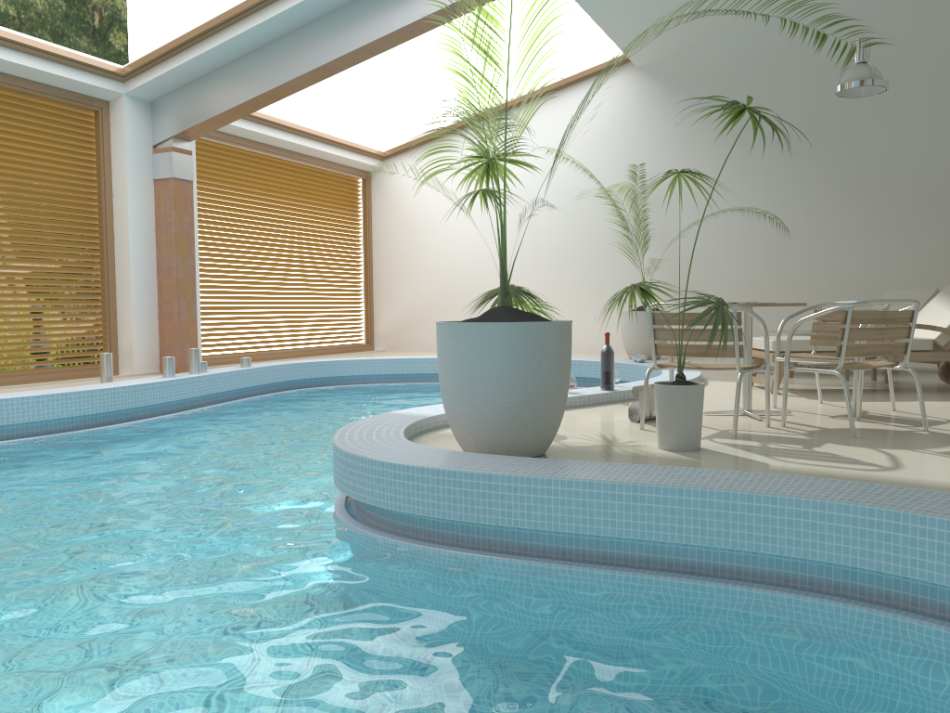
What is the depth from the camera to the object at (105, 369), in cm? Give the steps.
Opposite edges: (105, 352), (107, 382)
True size across the view ≈ 28.9 cm
Apparent size = √((107 - 105)² + (382 - 352)²) = 30 px
Focal length ≈ 820 px
Distance = focal length · true size / apparent size = 820 · 28.9 / 30 = 789.9 cm
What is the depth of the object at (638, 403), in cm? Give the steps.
Opposite edges: (639, 385), (639, 422)
True size across the view ≈ 22.8 cm
Apparent size = 422 - 385 = 37 px
Distance = focal length · true size / apparent size = 820 · 22.8 / 37 = 505.3 cm
